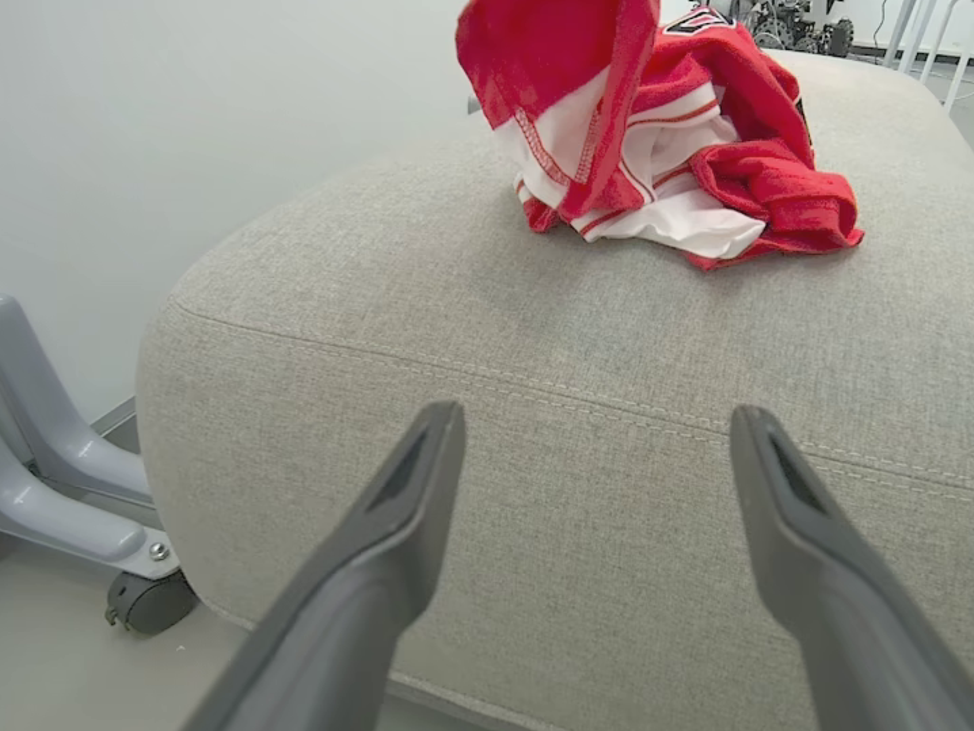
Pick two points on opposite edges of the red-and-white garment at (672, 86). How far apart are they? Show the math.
Physical size ≈ 14.1 cm
Edges: (512, 155), (759, 49)
Size in pixels = sqrt((759 - 512)^2 + (155 - 49)^2) = 269 px
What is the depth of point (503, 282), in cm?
34.1
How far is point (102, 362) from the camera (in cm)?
65.1
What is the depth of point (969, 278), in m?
0.357
